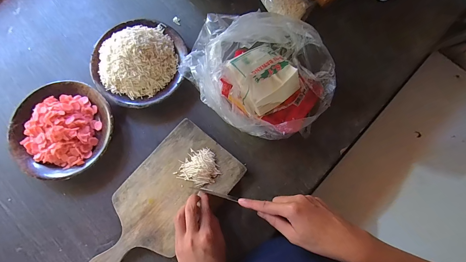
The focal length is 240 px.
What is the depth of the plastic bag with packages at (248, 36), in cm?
44.0
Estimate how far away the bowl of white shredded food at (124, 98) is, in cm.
46.7
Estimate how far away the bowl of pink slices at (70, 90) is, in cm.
44.8
